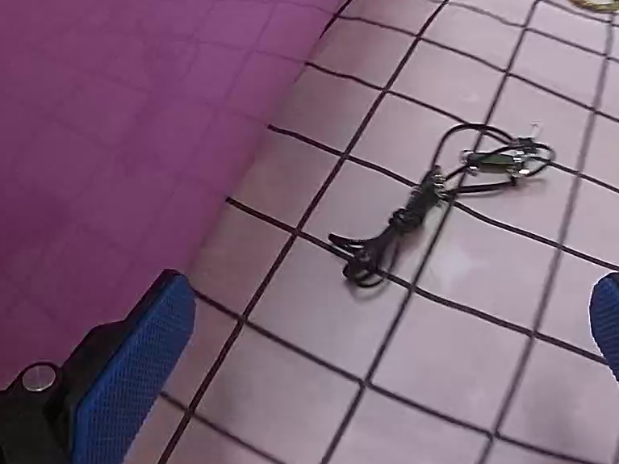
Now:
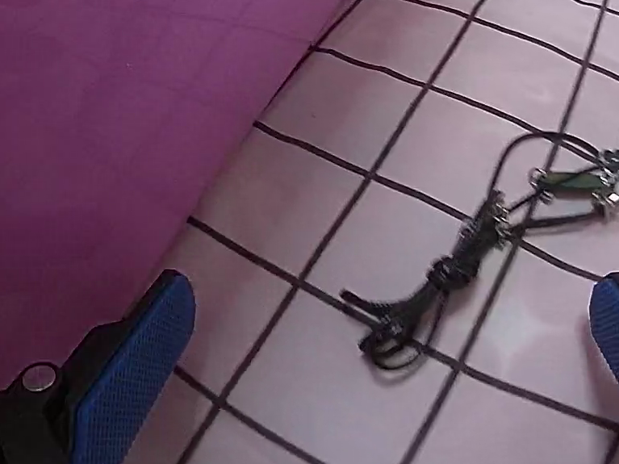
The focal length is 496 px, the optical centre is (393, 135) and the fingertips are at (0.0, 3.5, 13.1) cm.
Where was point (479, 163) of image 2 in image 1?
[423, 147]
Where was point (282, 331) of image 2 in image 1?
[274, 288]
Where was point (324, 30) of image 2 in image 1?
[310, 49]
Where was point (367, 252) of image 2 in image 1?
[344, 210]
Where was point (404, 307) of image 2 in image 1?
[373, 242]
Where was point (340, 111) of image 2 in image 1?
[321, 109]
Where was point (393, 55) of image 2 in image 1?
[359, 67]
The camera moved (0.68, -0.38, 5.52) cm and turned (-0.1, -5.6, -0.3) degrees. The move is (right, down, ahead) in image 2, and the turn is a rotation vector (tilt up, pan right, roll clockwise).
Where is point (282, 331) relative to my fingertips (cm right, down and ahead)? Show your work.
Same point in image 1: (274, 288)
Lens distortion: too large to triangulate
Depth by eye ≈ 12.0 cm
Right of the camera ≈ -2.9 cm
Down from the camera ≈ 5.1 cm
From the fingertips = (right, down, depth) − fingertips = (-2.9, 5.1, 12.0) − (0.0, 3.5, 13.1) = (-2.9, 1.6, -1.1) cm
Between the fingers? maybe
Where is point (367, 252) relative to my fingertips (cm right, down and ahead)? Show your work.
Same point in image 1: (344, 210)
Lens distortion: small
Without the rotation = (344, 210) rotated by (0.1, 5.6, 0.3) degrees = (392, 209)
Parallax in y = 209 − 252 = -43 px
Pixels from centre = 209 − 135 = 74 px
Depth = (focal length × move down − pixels from centre × move ahead) ÷ parallax = (496 × (-0.38) − 74 × 5.52) ÷ (-43) = (-188.48 − 408.48) ÷ (-43) = -596.96 ÷ (-43) = 13.9 cm
Right of the camera = (x − centre x) × depth ÷ focal length = (367 − 393) × 13.9 ÷ 496 = -0.7 cm
Down from the camera = (y − centre y) × depth ÷ focal length = (252 − 135) × 13.9 ÷ 496 = 3.3 cm
From the fingertips = (right, down, depth) − fingertips = (-0.7, 3.3, 13.9) − (0.0, 3.5, 13.1) = (-0.7, -0.2, 0.8) cm
Between the fingers? maybe
